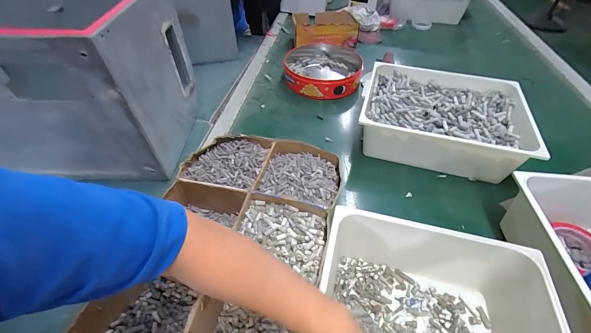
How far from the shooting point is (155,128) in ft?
1.82

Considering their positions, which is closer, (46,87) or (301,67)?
(46,87)

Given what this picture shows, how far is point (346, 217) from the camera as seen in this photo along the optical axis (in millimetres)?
422

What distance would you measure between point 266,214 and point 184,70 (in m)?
0.46

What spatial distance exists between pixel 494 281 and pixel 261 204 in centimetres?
36.5

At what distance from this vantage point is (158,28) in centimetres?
54.5

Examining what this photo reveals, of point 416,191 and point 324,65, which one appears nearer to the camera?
point 416,191

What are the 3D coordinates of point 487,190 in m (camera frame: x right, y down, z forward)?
(0.409, 0.050, 0.588)

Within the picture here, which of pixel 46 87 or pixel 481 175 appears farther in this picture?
pixel 481 175

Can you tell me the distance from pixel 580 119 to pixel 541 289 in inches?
26.67

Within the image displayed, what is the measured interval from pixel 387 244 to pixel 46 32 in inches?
22.88

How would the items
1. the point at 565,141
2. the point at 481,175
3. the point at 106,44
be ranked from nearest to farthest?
the point at 106,44 < the point at 481,175 < the point at 565,141

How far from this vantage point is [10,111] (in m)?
0.47

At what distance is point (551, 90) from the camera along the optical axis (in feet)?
2.73

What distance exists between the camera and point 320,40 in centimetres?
93.8

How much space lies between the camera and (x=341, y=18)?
3.076 feet

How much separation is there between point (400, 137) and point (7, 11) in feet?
3.04

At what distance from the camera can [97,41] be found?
1.295 feet

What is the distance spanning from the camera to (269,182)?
1.532ft

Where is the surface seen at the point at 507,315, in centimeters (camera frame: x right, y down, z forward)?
(30.6, 21.5, 39.9)

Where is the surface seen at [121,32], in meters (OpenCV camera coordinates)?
(-0.287, -0.220, 0.455)

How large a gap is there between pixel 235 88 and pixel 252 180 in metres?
0.45

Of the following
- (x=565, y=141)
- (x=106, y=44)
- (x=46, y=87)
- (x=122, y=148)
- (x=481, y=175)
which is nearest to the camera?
(x=106, y=44)
